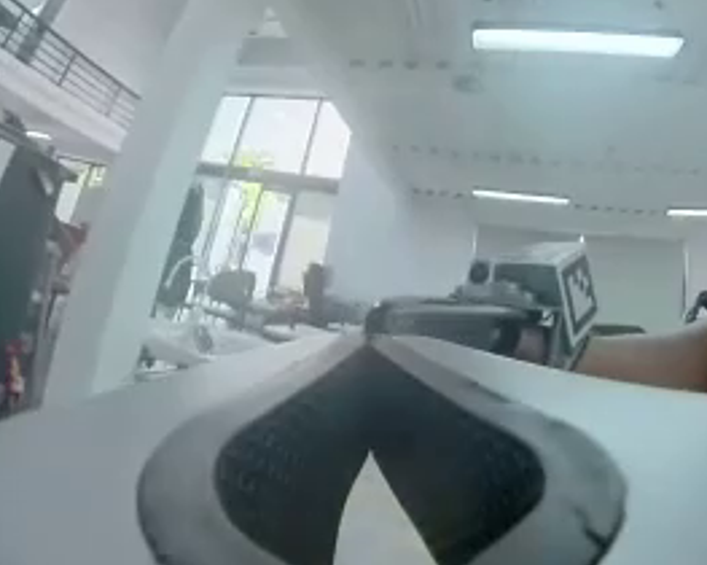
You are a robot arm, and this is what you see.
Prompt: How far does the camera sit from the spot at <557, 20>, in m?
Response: 1.887 meters.

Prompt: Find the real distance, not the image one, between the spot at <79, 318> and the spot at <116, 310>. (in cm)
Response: 15.9 centimeters.

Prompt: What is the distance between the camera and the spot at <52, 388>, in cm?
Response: 135.1 centimeters.

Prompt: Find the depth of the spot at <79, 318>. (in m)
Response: 1.342 meters.

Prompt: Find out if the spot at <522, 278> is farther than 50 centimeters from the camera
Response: No.

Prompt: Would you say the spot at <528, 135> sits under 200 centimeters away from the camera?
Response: No.

